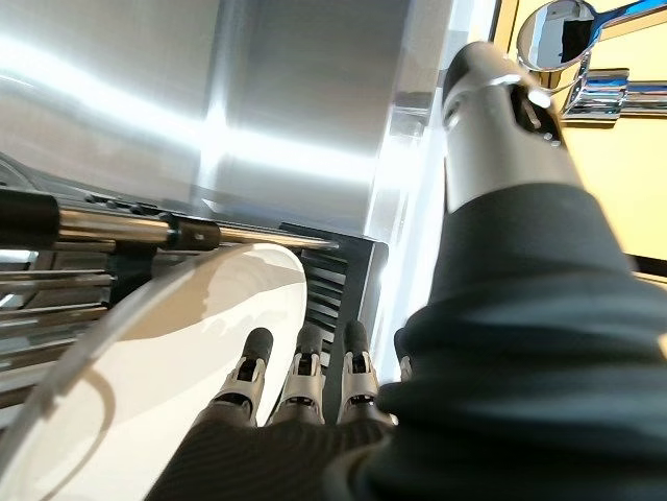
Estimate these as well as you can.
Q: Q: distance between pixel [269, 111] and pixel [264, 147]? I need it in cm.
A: About 3.6 centimeters.
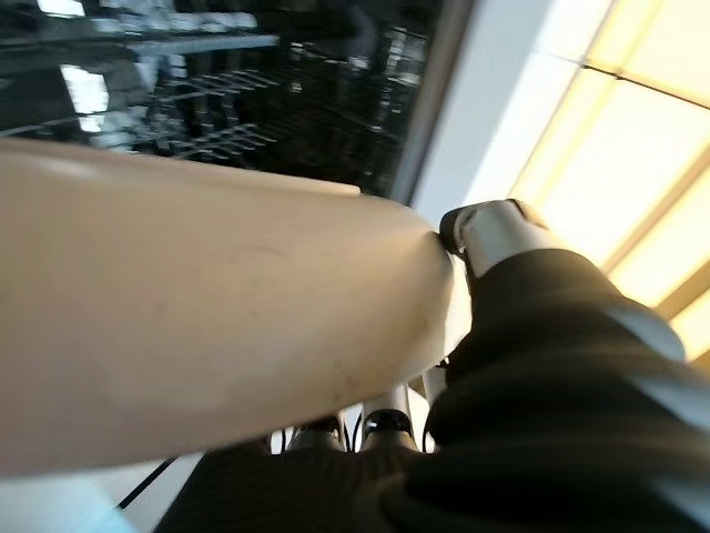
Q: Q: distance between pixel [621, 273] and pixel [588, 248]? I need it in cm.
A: About 9.9 centimeters.
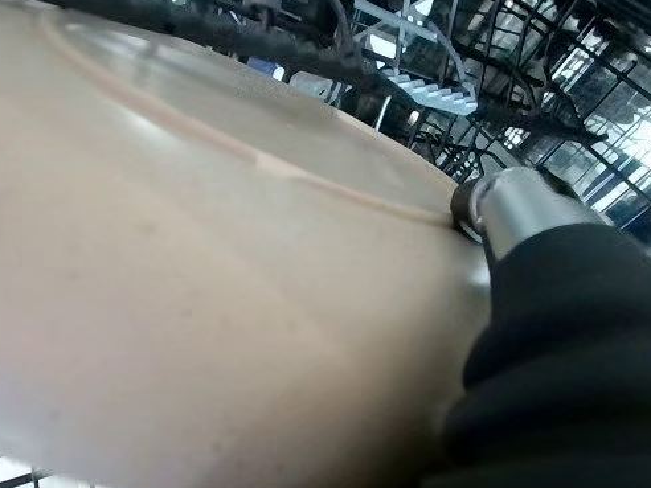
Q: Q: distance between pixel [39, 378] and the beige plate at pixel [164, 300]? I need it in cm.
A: About 1.9 centimeters.
